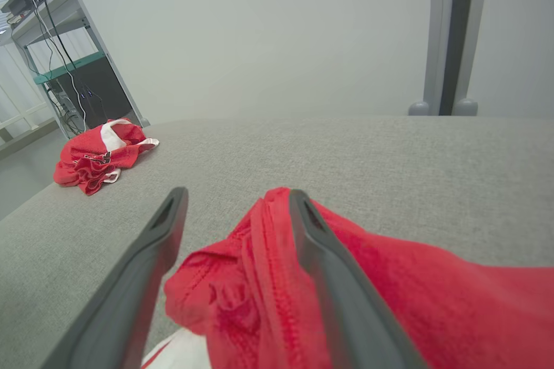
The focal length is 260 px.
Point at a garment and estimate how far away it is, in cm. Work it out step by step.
Position in the image: (101, 151)
Opposite edges: (63, 185), (133, 125)
Apparent size = √((133 − 63)² + (185 − 125)²) = 92 px
Actual size ≈ 14.8 cm
Depth = focal length × actual size ÷ apparent size = 260 × 14.8 ÷ 92 = 41.8 cm
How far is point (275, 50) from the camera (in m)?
0.653
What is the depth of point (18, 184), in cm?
127.2
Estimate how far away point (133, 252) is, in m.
0.075
